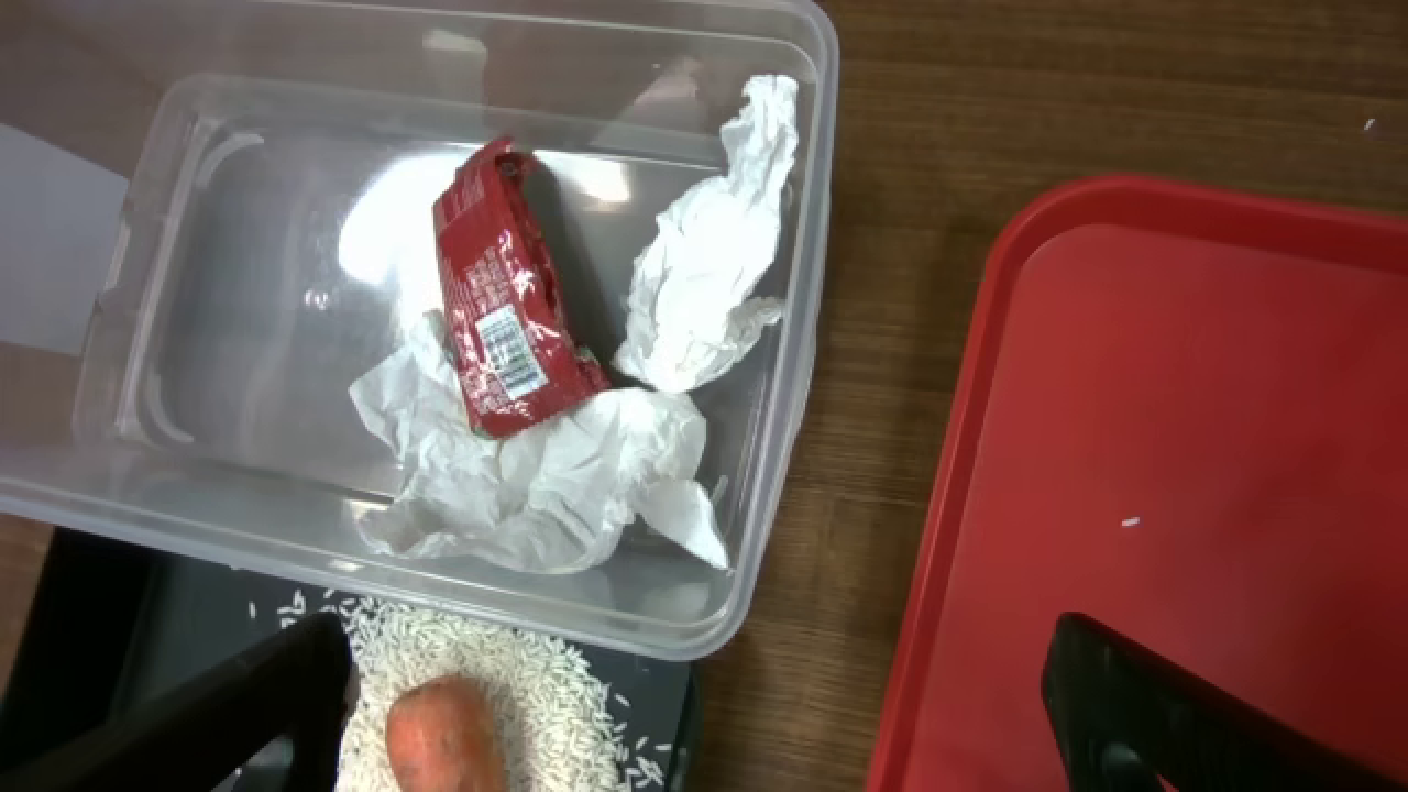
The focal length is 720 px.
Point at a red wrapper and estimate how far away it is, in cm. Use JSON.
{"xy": [524, 370], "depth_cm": 26.3}
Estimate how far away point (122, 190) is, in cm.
31.9
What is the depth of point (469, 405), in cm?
26.9
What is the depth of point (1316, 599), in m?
0.251
